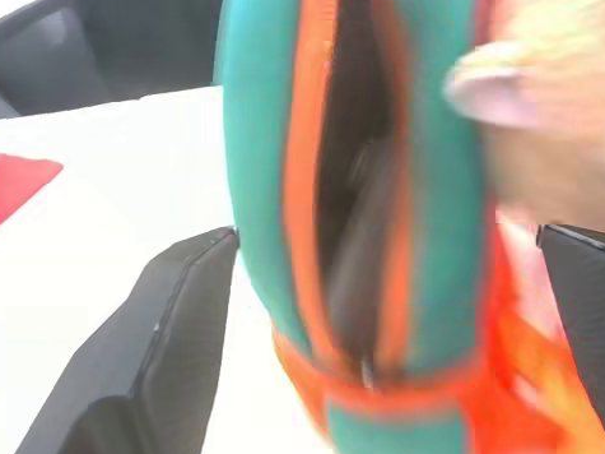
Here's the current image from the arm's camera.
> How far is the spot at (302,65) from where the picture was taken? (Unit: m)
About 0.112 m
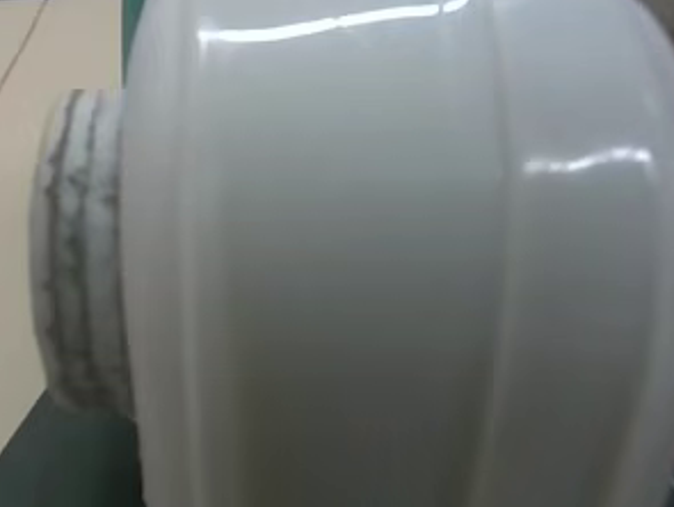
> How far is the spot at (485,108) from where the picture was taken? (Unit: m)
About 0.063 m
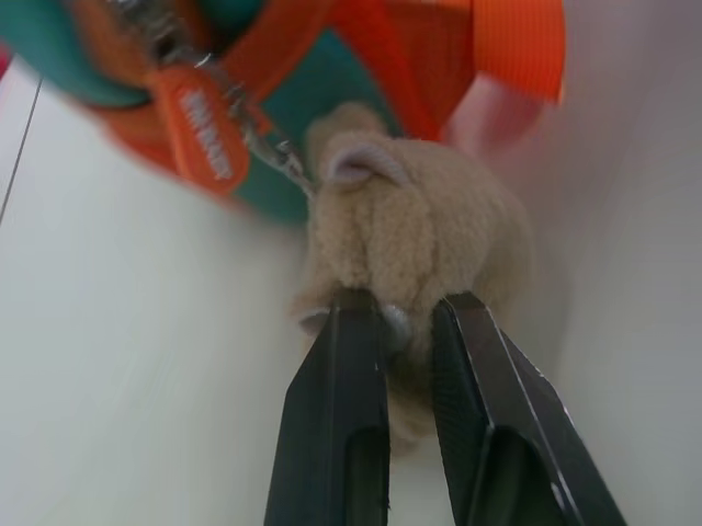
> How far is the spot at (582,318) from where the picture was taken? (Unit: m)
About 0.127 m
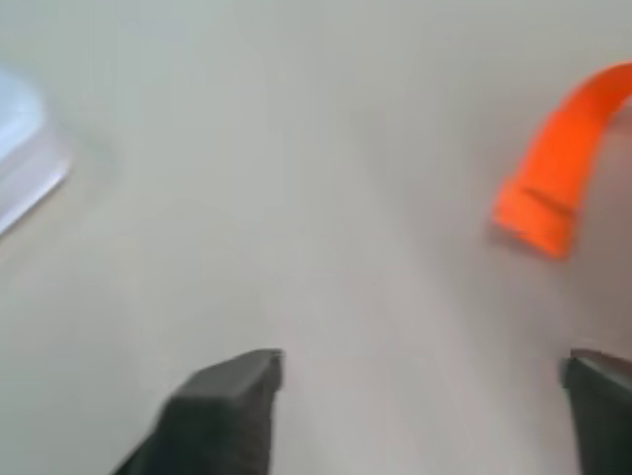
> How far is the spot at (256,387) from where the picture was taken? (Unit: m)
About 0.083 m
